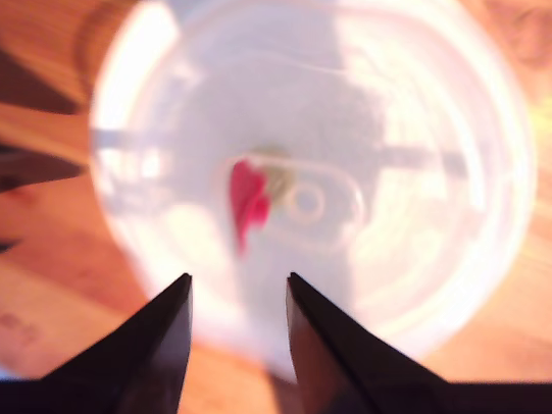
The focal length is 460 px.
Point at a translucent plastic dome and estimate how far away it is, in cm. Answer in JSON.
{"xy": [308, 148], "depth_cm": 22.5}
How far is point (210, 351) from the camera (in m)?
0.278
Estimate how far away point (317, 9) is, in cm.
20.2
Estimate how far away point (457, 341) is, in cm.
23.5
